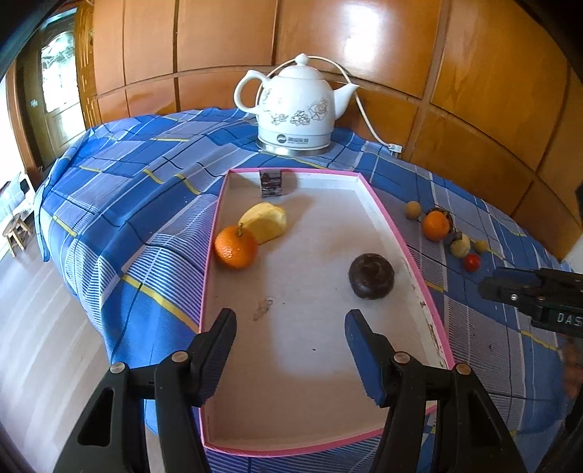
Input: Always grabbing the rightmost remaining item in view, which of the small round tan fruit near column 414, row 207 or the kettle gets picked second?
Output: the kettle
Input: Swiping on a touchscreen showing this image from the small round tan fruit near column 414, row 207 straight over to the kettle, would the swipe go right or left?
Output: left
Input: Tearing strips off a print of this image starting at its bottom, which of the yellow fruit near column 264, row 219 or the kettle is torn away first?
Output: the yellow fruit
